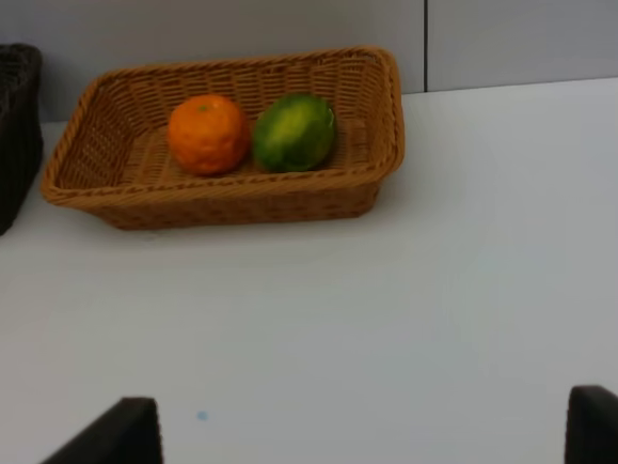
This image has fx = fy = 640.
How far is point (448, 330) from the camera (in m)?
0.456
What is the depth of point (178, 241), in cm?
55.0
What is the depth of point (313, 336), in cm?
46.6
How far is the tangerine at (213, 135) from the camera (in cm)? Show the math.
Actual size: about 6.9 cm
Edge pixels: (167, 135), (249, 135)
Size in pixels = 249 - 167 = 82 px
Distance = focal length * actual size / size in pixels = 640 * 6.9 / 82 = 53.9 cm
